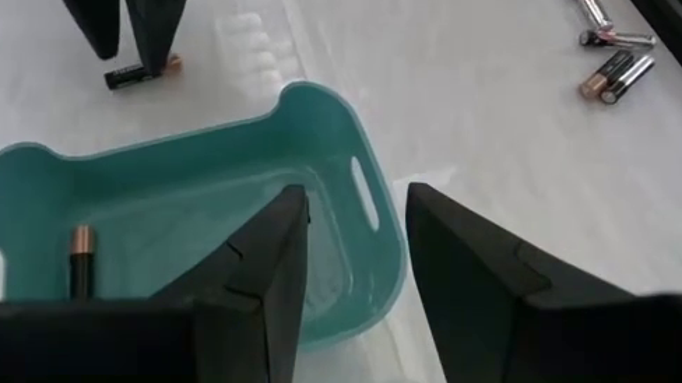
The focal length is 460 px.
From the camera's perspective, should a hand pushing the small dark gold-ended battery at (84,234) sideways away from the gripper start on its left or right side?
right
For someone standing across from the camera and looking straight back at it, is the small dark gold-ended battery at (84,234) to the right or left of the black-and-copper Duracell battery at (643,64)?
right
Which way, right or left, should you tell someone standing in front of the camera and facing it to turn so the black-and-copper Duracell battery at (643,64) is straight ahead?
left
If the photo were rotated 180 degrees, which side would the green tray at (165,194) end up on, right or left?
right
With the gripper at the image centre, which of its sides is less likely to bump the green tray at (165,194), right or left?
right
